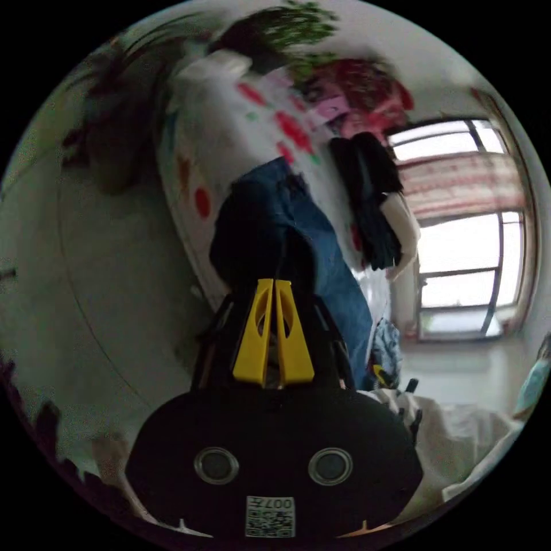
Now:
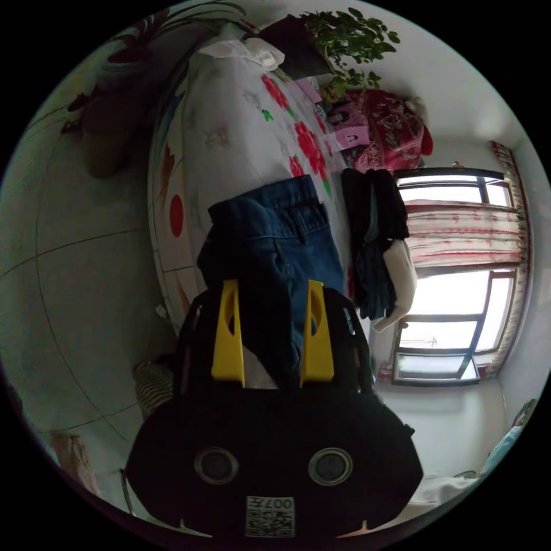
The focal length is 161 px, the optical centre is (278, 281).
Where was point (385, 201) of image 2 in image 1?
[373, 160]
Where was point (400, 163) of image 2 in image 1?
[385, 122]
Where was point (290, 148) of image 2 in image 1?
[276, 136]
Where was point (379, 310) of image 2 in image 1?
[388, 260]
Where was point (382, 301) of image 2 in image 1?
[388, 251]
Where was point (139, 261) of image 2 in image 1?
[167, 256]
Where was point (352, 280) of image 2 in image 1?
[357, 236]
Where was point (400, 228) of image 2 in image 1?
[391, 182]
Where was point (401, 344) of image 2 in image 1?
[423, 303]
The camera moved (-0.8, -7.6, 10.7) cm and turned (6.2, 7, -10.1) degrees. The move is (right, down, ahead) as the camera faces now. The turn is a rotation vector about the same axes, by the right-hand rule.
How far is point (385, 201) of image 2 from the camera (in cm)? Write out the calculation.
Match in image 1: (373, 160)
Lens distortion: too large to triangulate
Depth ≈ 58.5 cm
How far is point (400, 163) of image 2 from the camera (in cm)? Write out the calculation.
Match in image 1: (385, 122)
Lens distortion: too large to triangulate
Depth ≈ 87.4 cm
